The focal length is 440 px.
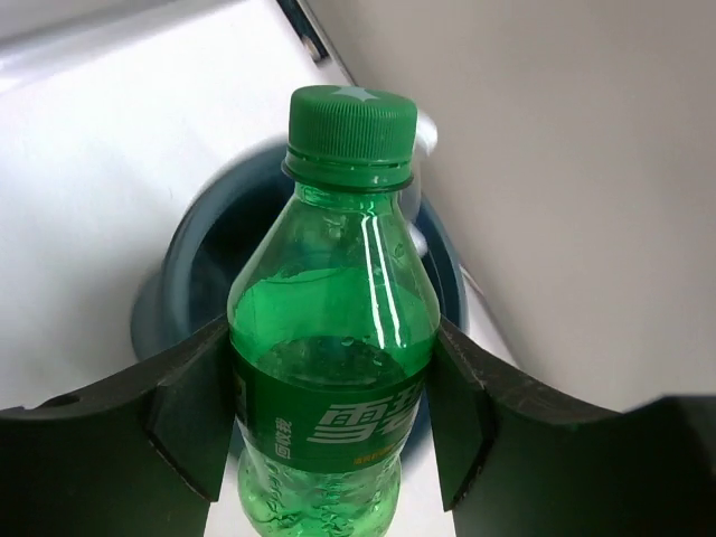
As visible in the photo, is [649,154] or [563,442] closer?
[563,442]

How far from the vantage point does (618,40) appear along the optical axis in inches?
17.25

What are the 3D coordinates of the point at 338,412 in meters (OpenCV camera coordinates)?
(-0.003, 0.035, 0.109)

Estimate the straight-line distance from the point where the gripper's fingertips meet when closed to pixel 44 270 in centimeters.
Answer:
35.5

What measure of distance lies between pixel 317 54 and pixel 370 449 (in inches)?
23.94

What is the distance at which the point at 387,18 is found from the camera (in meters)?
0.564

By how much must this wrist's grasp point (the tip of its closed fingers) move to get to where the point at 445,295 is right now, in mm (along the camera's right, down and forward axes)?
(83, 2, 206)

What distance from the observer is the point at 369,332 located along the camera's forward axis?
10.7 cm

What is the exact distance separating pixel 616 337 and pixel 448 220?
0.310 metres

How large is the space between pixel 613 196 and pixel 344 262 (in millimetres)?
545

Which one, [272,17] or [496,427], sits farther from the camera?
[272,17]

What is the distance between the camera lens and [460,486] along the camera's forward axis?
0.095 metres

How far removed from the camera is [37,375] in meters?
0.372

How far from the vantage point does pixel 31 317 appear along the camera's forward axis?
1.230 ft

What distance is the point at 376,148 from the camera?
9.9 centimetres

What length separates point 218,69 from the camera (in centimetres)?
51.6

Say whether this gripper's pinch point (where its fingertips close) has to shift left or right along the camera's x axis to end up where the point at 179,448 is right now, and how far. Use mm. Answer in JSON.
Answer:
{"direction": "left", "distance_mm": 30}

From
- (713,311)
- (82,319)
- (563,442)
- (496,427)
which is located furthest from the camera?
(713,311)

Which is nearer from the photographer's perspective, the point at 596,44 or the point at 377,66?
the point at 596,44

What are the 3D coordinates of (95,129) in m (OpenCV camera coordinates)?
(-0.248, -0.140, 0.425)

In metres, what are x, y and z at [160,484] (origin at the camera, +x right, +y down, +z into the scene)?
(-0.036, 0.040, 0.082)

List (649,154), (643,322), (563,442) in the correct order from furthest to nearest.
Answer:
1. (643,322)
2. (649,154)
3. (563,442)

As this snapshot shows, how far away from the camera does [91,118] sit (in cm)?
42.5

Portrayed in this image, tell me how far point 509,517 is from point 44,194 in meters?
0.455

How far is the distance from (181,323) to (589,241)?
557 millimetres

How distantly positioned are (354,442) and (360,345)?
0.029 meters

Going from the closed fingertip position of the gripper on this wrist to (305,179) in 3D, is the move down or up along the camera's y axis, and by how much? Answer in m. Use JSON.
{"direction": "up", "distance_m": 0.039}
